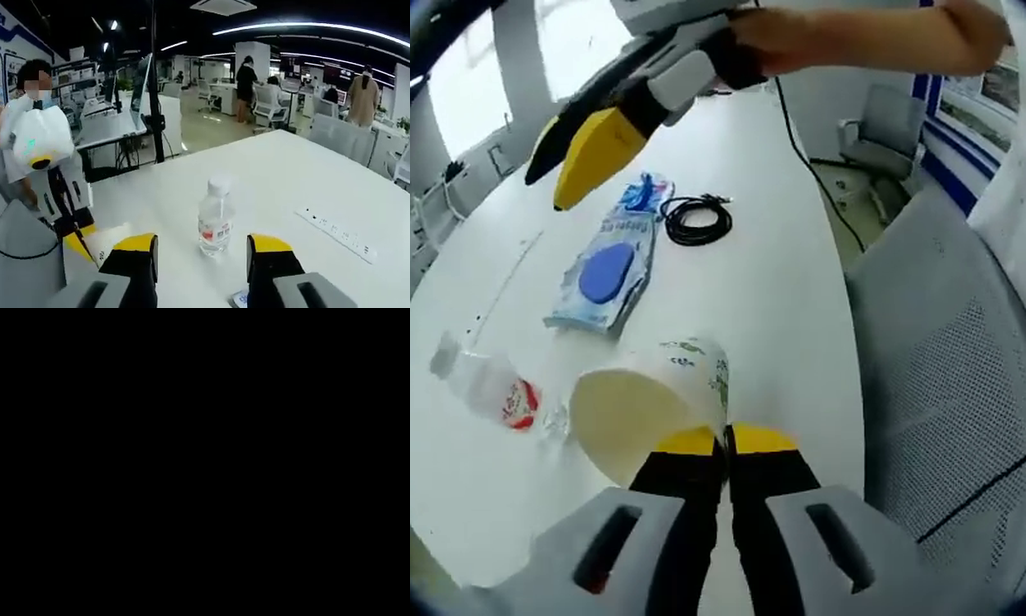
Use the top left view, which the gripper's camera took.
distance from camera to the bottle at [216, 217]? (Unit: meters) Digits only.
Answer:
0.258
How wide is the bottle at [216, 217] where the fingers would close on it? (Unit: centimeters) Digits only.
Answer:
5.5
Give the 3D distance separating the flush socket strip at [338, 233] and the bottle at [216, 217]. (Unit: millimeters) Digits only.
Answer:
361
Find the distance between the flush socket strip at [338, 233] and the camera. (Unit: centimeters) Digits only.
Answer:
31.3
